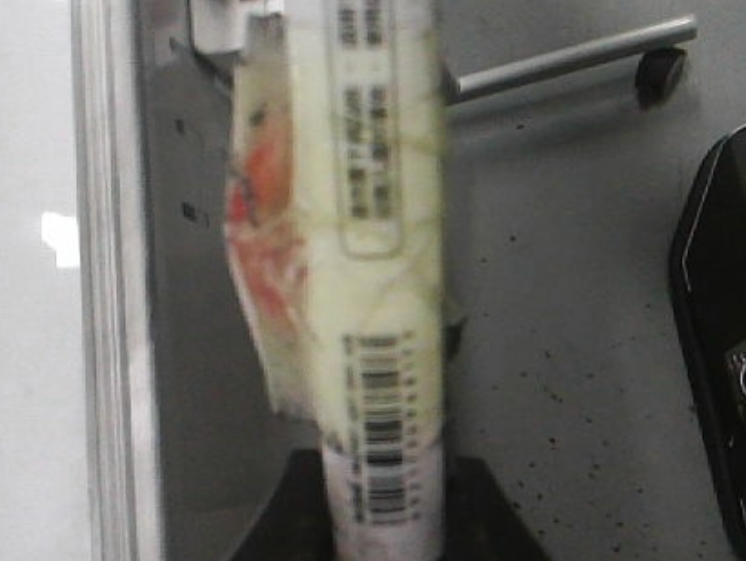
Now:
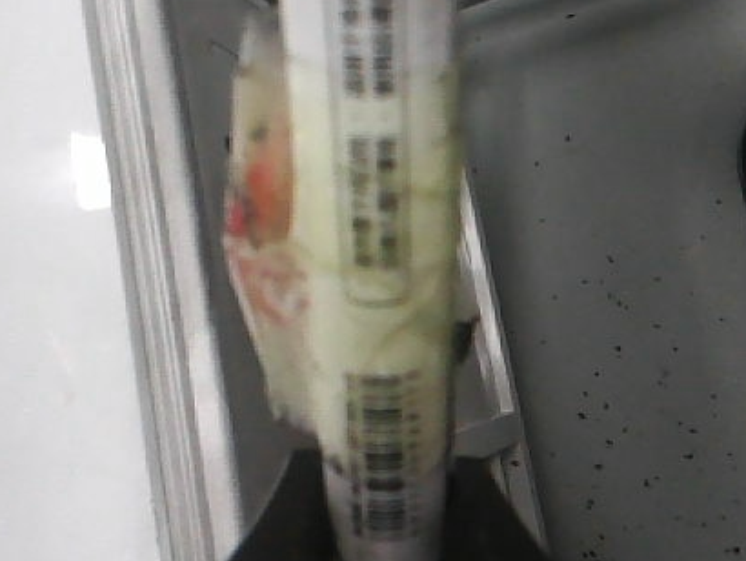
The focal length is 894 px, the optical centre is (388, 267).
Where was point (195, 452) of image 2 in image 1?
[128, 445]
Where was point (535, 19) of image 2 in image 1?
[488, 127]
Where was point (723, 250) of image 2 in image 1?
[652, 351]
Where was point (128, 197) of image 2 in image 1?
[91, 233]
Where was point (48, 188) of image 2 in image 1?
[26, 221]
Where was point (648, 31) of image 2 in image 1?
[589, 146]
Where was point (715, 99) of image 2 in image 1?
[648, 210]
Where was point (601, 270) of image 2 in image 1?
[539, 364]
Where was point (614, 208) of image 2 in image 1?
[553, 306]
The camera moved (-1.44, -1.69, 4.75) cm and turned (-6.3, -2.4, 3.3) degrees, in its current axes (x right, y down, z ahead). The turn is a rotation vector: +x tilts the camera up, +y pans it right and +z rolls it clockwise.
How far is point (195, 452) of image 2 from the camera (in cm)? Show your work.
In image 1: (128, 445)
Lens distortion: small
With the camera's turn undone = (128, 445) rotated by (6.3, 2.4, -3.3) degrees = (180, 356)
Parallax in y = 356 − 452 = -96 px
Pixels from centre = 356 − 267 = 89 px
Depth = (focal length × move down − pixels from centre × move ahead) ÷ parallax = (894 × (-1.69) − 89 × 4.75) ÷ (-96) = (-1510.86 − 422.75) ÷ (-96) = -1933.61 ÷ (-96) = 20.1 cm
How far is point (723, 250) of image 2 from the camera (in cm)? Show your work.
In image 1: (652, 351)
Lens distortion: small
With the camera's turn undone = (652, 351) rotated by (6.3, 2.4, -3.3) degrees = (694, 236)
Parallax in x = 694 − 723 = -29 px
Pixels from centre = 694 − 388 = 306 px
Depth = (focal length × move right − pixels from centre × move ahead) ÷ parallax = (894 × (-1.44) − 306 × 4.75) ÷ (-29) = (-1287.36 − 1453.5) ÷ (-29) = -2740.86 ÷ (-29) = 94.5 cm
